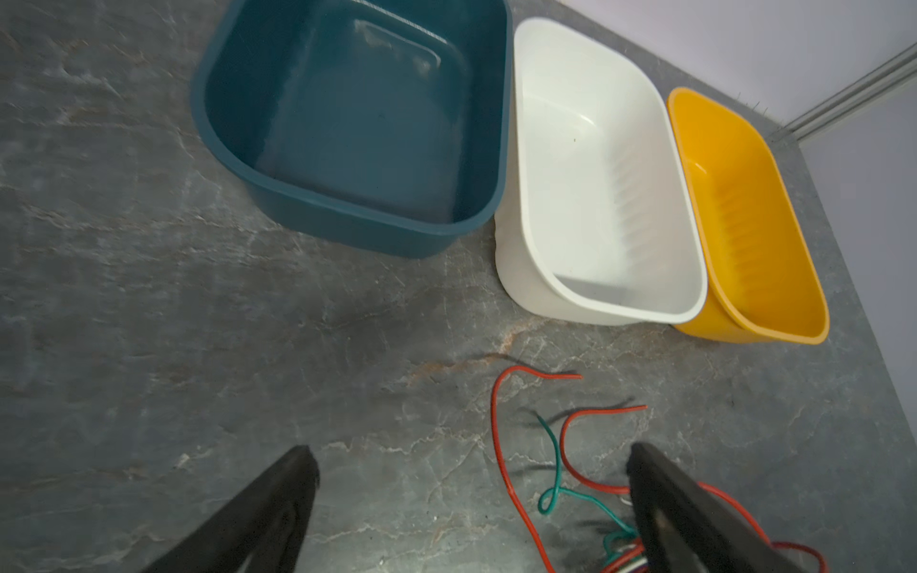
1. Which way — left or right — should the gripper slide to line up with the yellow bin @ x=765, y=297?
right
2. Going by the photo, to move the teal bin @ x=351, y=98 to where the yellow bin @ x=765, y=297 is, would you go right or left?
right
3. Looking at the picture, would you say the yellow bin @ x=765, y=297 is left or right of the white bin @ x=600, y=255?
right
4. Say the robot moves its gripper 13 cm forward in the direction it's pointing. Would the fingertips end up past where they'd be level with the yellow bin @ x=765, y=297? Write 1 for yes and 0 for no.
0
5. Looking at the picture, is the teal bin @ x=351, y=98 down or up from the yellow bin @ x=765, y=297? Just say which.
up
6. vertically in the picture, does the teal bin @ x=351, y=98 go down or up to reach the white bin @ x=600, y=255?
down
